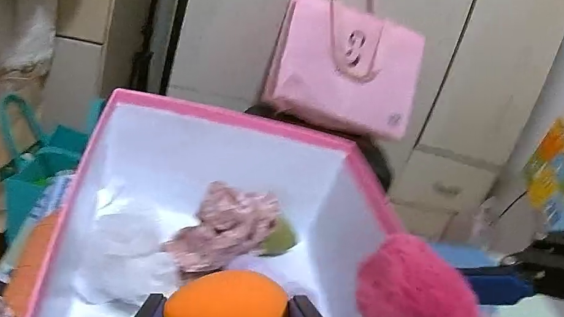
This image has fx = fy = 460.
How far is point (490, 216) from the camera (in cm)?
123.2
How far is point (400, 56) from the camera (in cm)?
93.4
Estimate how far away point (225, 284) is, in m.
0.142
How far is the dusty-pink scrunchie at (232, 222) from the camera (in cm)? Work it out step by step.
Physical size ~ 4.4 cm
Opposite edges: (196, 213), (248, 253)
Size in pixels = sqrt((248 - 196)**2 + (253 - 213)**2) = 66 px
Distance = focal length * physical size / size in pixels = 460 * 4.4 / 66 = 30.7 cm
